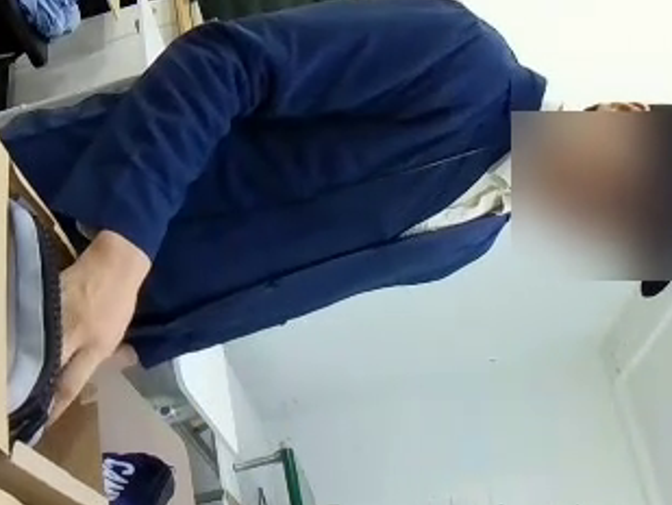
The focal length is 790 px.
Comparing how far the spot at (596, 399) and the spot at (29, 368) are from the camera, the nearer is the spot at (29, 368).
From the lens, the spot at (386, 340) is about 4.04 metres away.
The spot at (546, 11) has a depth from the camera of 3.49 metres.
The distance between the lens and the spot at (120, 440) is 0.95 metres.
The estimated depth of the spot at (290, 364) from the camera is 4.15 metres.
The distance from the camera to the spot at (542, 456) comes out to 3.82 metres.
